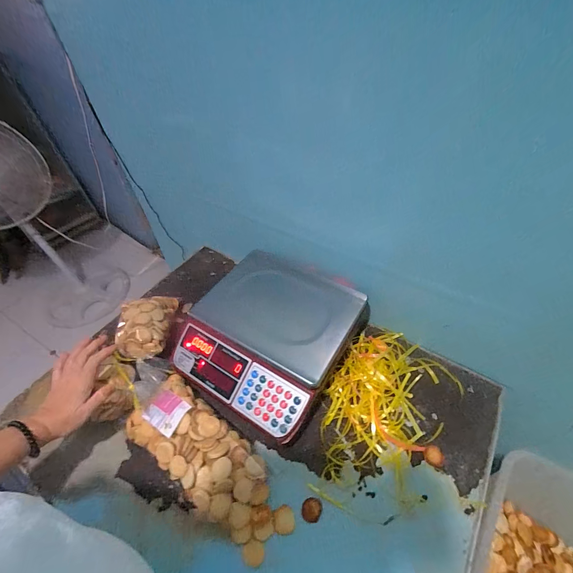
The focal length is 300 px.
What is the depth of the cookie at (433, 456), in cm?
49.5
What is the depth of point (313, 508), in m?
0.451
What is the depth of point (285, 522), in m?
0.440
